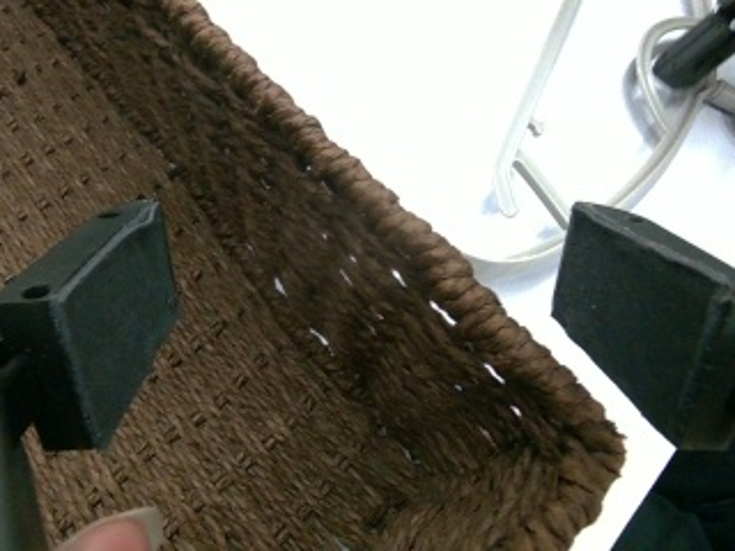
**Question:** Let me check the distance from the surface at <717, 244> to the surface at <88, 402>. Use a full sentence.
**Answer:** Measured point to point, the surface at <717, 244> and the surface at <88, 402> are 316 mm apart.

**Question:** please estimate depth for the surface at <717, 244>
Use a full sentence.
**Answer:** The surface at <717, 244> appears at a camera distance of 282 mm.

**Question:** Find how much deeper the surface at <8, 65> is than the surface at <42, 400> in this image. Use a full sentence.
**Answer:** The surface at <8, 65> is more remote from the camera than the surface at <42, 400> by 185 mm.

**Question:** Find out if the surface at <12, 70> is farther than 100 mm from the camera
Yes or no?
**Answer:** Yes

